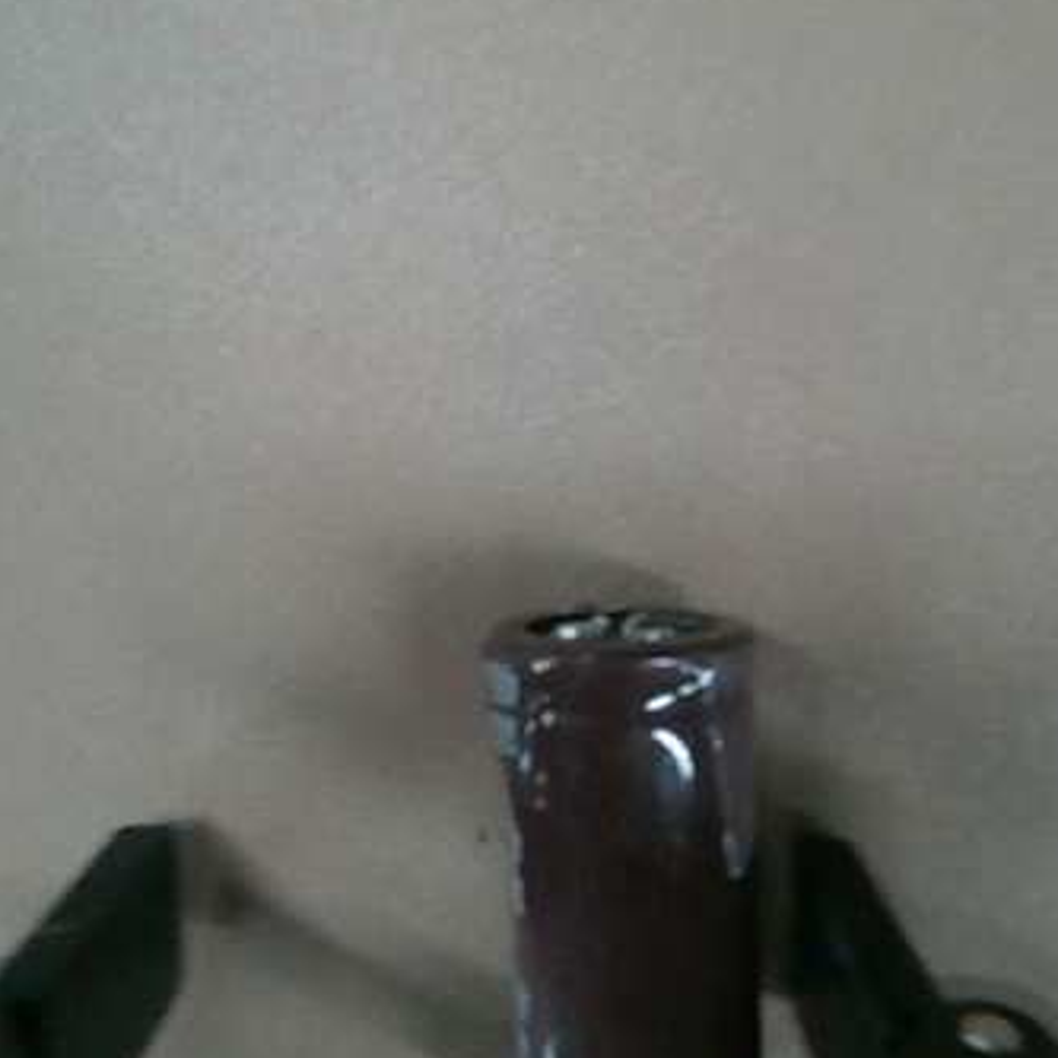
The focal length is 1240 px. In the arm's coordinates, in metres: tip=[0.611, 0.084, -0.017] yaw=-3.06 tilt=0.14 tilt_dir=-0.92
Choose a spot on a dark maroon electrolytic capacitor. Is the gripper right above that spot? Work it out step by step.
Dark maroon electrolytic capacitor: pixel (630, 916)
Where the gripper would land: (482, 914)
Gap right in the picture ≈ 0.020 m
Gap up in the picture ≈ 0.013 m
Picture right, in the arm's axes = (cos(yaw), sin(yaw)) = (cos(-3.06), sin(-3.06)) = (-0.997, -0.082)
Picture up, in the arm's axes = (-sin(yaw), cos(yaw)) = (0.082, -0.997)
Move = gap right · picture right + gap up · picture up = 0.020 · (-0.997, -0.082) + 0.013 · (0.082, -0.997) = (-0.019, -0.015) m
New position = tip + move = (0.611, 0.084) + (-0.019, -0.015) = (0.592, 0.069) m
Distance to move = √((-0.019)² + (-0.015)²) = 0.024 m
Lined up (within 0.02 m)? 0.024 ≥ 0.02, so no
